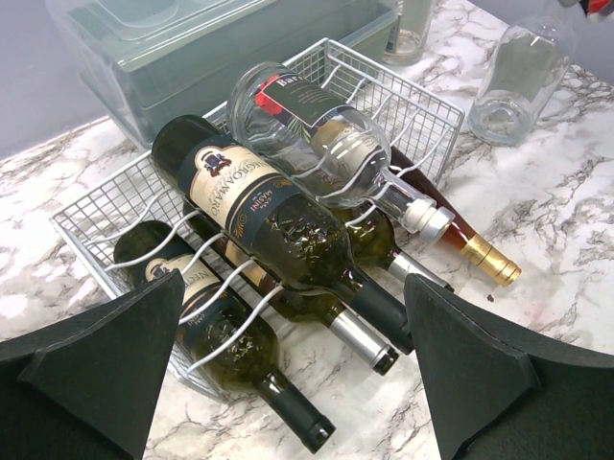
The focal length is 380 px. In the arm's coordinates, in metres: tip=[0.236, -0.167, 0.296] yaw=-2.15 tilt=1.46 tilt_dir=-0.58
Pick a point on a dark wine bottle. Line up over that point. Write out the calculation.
Dark wine bottle: at (461, 237)
Where the gripper would land: (313, 406)
Error right in the picture ~ 0.172 m
Error up in the picture ~ 0.168 m
Picture right, in the arm's axes = (cos(yaw), sin(yaw)) = (cos(-2.15), sin(-2.15)) = (-0.547, -0.837)
Picture up, in the arm's axes = (-sin(yaw), cos(yaw)) = (0.837, -0.547)
Move = error right * picture right + error up * picture up = 0.172 * (-0.547, -0.837) + 0.168 * (0.837, -0.547) = (0.047, -0.236) m
Target = tip + move = (0.236, -0.167) + (0.047, -0.236) = (0.283, -0.403) m
Length of the move = sqrt(0.047**2 + (-0.236)**2) = 0.241 m
Lined up already (within 0.02 m)? 0.241 >= 0.02, so no
